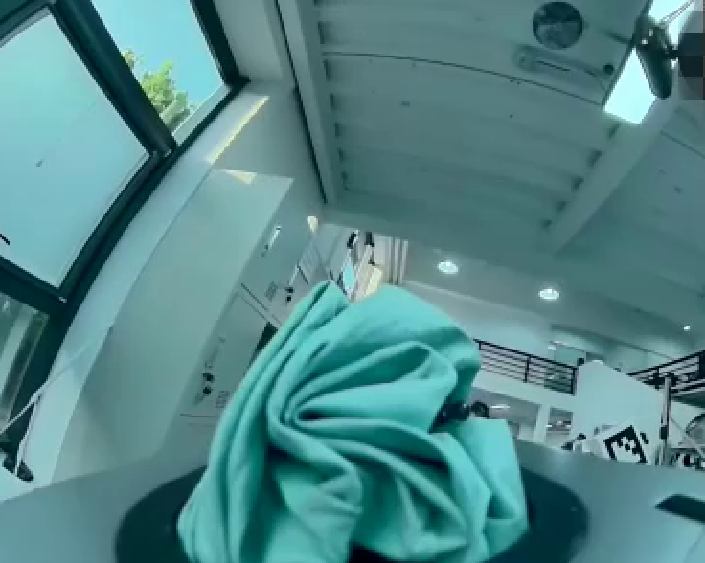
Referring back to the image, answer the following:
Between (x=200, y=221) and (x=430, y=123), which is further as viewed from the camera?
(x=430, y=123)

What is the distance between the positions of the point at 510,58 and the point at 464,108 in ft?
1.34

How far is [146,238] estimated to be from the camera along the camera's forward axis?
3.301 ft

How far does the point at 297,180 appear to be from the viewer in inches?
77.19

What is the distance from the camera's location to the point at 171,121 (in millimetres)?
1153

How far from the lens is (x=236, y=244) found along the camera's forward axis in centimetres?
94.3

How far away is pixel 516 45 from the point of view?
1.10 metres

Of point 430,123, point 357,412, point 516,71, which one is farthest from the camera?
point 430,123

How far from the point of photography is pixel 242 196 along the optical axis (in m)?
1.04

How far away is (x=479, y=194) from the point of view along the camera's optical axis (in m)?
2.11

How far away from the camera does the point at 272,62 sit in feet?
4.38

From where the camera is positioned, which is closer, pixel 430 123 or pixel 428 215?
pixel 430 123

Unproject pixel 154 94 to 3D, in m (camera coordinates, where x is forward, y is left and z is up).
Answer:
(1.007, 0.870, 0.839)

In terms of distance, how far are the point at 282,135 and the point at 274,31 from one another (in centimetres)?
58.1

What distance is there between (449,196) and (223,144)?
172.2 cm

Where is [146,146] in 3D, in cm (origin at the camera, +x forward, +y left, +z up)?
(106.1, 90.9, 61.0)

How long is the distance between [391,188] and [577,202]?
56.12 inches

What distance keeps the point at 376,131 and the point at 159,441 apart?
211.3 centimetres

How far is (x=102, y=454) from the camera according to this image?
64.5 centimetres

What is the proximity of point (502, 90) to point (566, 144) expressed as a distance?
52.7 cm

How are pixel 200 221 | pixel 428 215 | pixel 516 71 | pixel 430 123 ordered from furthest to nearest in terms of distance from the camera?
pixel 428 215 → pixel 430 123 → pixel 516 71 → pixel 200 221

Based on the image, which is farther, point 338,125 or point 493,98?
point 338,125

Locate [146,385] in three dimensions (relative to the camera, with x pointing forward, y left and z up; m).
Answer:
(0.743, 0.631, -0.318)
